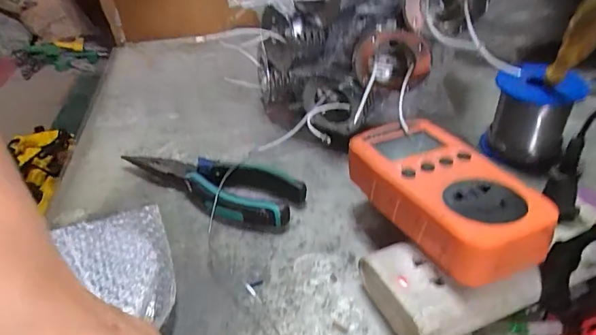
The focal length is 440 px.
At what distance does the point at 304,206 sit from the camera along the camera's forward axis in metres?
0.329

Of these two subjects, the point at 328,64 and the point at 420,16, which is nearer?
the point at 420,16

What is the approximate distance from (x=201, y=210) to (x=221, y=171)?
3.6 centimetres

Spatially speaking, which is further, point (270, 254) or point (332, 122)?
point (332, 122)

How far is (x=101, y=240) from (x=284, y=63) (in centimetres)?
22.7

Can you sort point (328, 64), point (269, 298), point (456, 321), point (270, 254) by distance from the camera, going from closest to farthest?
point (456, 321)
point (269, 298)
point (270, 254)
point (328, 64)

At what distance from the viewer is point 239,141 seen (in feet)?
1.317

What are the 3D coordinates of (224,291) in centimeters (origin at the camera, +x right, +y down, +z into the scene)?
(-4.6, 7.8, 27.2)

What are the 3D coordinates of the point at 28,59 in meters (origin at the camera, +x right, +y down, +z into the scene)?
(-1.436, -0.574, 2.318)

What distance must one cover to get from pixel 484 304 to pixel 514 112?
0.191 meters

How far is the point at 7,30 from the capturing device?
7.787ft

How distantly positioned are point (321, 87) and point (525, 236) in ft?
0.732

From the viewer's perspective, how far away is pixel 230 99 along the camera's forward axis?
46.7cm

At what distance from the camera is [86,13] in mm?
2507

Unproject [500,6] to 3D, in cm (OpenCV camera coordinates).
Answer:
(22.9, -18.2, 49.3)

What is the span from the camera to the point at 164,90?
0.497 meters

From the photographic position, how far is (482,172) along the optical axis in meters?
0.256

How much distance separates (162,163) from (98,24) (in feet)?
8.636

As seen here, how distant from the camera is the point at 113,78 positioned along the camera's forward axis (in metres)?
0.521

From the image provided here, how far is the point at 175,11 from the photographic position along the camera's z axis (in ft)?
2.505

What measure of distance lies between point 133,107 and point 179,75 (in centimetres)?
8.4

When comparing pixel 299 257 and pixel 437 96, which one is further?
pixel 437 96

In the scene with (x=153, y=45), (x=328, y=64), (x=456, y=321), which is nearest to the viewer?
(x=456, y=321)
